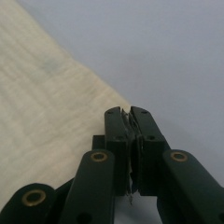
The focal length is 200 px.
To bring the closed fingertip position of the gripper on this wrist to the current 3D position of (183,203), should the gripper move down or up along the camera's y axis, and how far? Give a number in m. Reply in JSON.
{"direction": "down", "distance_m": 0.019}

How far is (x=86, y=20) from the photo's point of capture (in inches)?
6.69

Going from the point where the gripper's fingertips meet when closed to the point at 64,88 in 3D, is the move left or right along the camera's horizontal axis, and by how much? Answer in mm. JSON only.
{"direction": "left", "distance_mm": 36}

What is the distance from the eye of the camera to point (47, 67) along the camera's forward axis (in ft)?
0.465

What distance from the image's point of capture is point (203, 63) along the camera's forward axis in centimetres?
14.0

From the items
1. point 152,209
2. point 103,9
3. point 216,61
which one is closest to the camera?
point 152,209

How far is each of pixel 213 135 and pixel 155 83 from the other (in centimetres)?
4.7

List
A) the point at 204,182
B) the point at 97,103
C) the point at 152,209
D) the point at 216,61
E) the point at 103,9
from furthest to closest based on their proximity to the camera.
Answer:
the point at 103,9 → the point at 216,61 → the point at 97,103 → the point at 152,209 → the point at 204,182

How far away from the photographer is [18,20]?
0.172 m

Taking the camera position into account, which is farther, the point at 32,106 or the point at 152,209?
the point at 32,106

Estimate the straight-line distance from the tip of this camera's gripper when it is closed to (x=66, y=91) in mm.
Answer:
42

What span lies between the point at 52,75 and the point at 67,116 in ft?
0.128

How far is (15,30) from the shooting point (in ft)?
0.545

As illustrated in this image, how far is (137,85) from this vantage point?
0.442ft

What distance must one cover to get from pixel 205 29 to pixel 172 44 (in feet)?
0.100

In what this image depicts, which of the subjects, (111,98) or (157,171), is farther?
(111,98)

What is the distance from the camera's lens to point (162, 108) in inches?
4.93

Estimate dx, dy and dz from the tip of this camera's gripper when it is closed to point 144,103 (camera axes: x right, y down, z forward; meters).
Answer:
(0.014, -0.012, 0.015)

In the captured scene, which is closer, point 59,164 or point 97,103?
point 59,164

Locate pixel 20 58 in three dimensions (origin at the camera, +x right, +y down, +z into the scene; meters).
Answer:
(-0.067, -0.039, 0.146)

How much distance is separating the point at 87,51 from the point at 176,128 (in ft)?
0.280

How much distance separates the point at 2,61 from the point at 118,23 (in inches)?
3.71

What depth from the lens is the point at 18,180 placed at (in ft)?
0.297

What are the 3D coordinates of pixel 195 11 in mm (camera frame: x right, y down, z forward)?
(68, -82, 166)

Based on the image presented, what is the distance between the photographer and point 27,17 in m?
0.174

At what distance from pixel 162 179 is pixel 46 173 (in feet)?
0.169

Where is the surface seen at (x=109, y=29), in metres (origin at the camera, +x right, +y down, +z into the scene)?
(-0.002, -0.066, 0.163)
